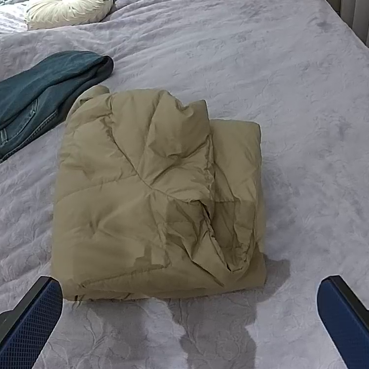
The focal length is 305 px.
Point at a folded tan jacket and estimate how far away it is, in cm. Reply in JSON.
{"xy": [158, 197], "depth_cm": 36.0}
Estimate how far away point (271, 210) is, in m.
0.45
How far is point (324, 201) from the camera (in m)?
0.44
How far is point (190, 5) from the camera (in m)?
0.93
